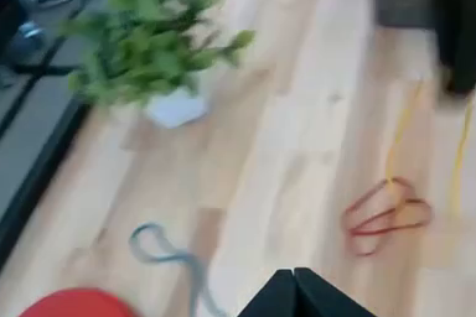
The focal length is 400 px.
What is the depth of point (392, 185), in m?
0.365
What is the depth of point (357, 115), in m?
0.409
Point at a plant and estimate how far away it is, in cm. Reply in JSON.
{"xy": [150, 53], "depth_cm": 33.6}
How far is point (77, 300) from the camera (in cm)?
35.2
